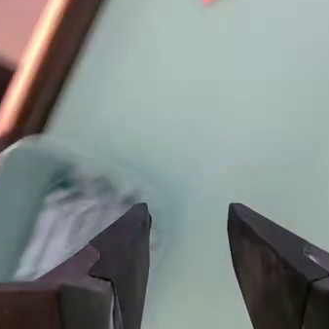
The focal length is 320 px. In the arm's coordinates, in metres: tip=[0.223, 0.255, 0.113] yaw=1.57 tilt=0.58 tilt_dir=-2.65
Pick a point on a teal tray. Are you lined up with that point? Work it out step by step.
Teal tray: pixel (2, 210)
Where the gripper would land: (217, 218)
Error right in the picture ≈ -0.125 m
Error up in the picture ≈ 0.004 m
Picture right, in the arm's axes = (cos(yaw), sin(yaw)) = (cos(1.57), sin(1.57)) = (0.001, 1.000)
Picture up, in the arm's axes = (-sin(yaw), cos(yaw)) = (-1.000, 0.001)
Move = error right × picture right + error up × picture up = -0.125 × (0.001, 1.000) + 0.004 × (-1.000, 0.001) = (-0.004, -0.125) m
New position = tip + move = (0.223, 0.255) + (-0.004, -0.125) = (0.219, 0.130) m
Distance to move = √((-0.004)² + (-0.125)²) = 0.125 m
Lined up (within 0.02 m)? 0.125 ≥ 0.02, so no
